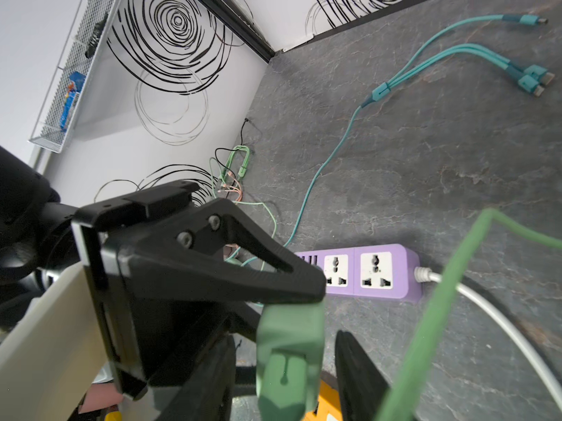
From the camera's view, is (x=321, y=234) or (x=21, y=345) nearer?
(x=21, y=345)

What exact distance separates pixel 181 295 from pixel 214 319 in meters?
0.058

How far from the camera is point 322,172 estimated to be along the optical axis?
0.388 metres

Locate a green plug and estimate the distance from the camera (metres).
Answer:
(289, 346), 0.086 metres

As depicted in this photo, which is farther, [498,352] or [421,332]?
[421,332]

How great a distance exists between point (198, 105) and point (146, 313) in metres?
0.709

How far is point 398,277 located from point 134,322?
21.3 centimetres

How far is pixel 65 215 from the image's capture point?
14.9cm

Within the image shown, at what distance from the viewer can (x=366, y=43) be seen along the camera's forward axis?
15.68 inches

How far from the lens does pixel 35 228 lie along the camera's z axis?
139mm

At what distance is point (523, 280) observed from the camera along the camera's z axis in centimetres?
18.1

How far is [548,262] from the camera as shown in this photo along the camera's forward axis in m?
0.174

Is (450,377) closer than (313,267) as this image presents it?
No

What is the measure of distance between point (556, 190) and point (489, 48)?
6.38 inches

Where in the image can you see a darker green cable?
(438, 309)

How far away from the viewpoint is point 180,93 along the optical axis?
671 millimetres

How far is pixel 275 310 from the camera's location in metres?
0.095

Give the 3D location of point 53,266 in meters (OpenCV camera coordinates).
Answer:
(-0.121, 0.028, 0.127)

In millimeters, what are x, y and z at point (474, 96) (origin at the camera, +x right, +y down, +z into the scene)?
(205, -113, 246)
